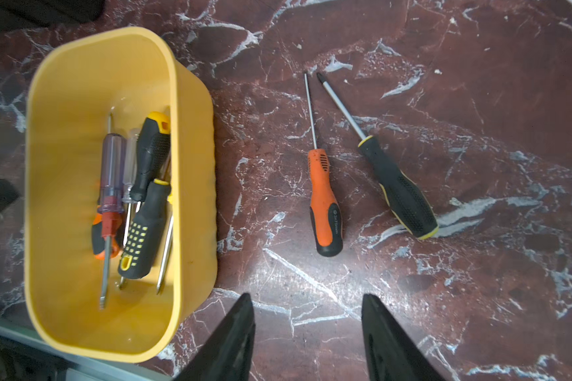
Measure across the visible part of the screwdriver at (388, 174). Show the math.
Actual size ~ 15.6 cm
Endpoints: (321, 73), (429, 236)
Size in the image = sqrt((429 - 321)**2 + (236 - 73)**2) = 196 px
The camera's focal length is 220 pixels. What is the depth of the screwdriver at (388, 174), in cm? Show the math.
Distance = focal length * actual size / size in the image = 220 * 15.6 / 196 = 17.5 cm
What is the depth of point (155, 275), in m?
0.242
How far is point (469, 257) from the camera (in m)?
0.176
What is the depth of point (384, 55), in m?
0.196
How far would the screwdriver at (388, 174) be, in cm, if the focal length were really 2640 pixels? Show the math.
Distance = focal length * actual size / size in the image = 2640 * 15.6 / 196 = 210.1 cm
